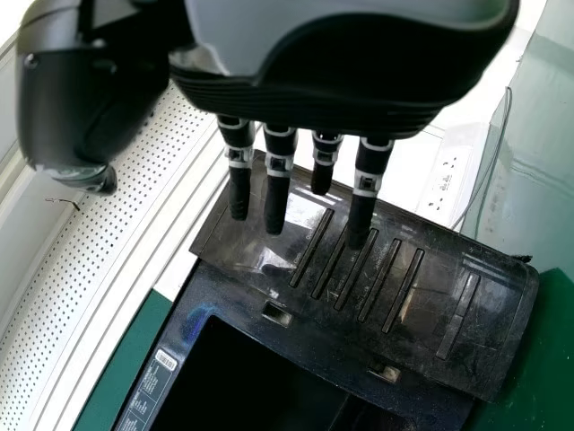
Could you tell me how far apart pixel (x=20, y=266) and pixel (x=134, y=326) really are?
45 cm
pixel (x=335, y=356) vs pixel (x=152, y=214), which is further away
pixel (x=152, y=214)
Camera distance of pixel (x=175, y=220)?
83 cm
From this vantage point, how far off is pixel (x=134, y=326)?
71 cm
